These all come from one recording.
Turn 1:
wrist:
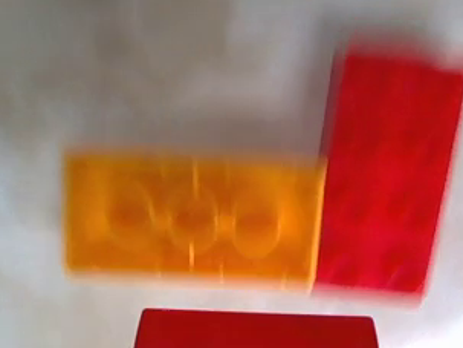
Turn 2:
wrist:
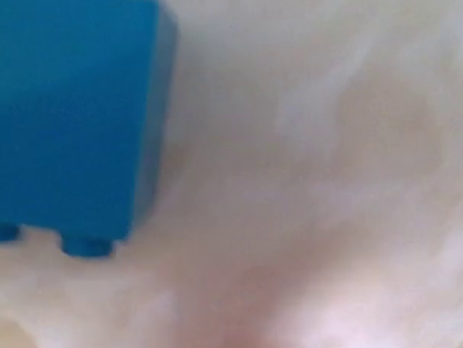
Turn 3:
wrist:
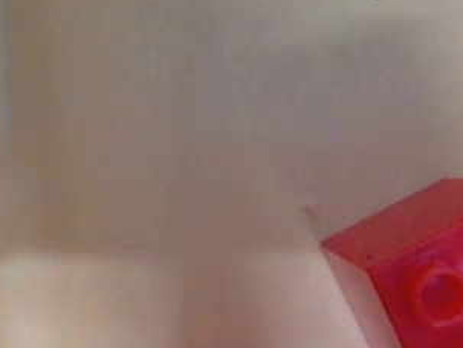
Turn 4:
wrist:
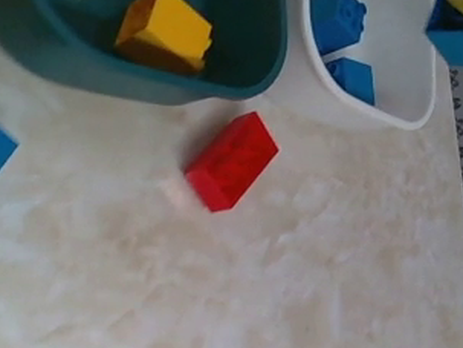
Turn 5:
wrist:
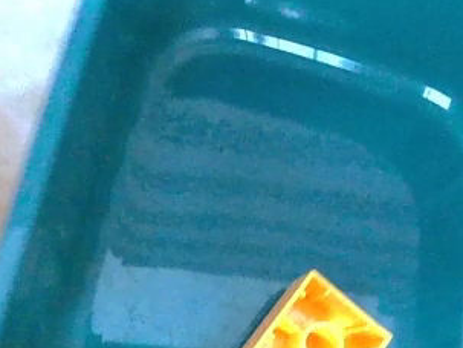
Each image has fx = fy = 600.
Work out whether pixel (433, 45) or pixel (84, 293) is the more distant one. pixel (433, 45)
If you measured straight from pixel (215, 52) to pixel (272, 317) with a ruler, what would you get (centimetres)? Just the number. 9.8
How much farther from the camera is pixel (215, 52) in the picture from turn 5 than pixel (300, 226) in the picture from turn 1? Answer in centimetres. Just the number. 7.0
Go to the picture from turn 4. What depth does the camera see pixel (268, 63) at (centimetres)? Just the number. 35.1
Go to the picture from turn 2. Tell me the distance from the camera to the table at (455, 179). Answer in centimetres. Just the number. 12.5
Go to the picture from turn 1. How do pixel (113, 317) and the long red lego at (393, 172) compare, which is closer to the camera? long red lego at (393, 172)
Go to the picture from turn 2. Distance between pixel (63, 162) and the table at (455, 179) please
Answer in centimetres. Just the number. 7.9
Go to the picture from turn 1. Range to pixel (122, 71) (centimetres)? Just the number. 16.7
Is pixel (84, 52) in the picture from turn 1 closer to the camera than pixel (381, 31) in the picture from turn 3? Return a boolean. False
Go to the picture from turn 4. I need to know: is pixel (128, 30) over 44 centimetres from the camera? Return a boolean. False
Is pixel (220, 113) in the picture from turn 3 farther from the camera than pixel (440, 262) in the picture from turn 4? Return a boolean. False
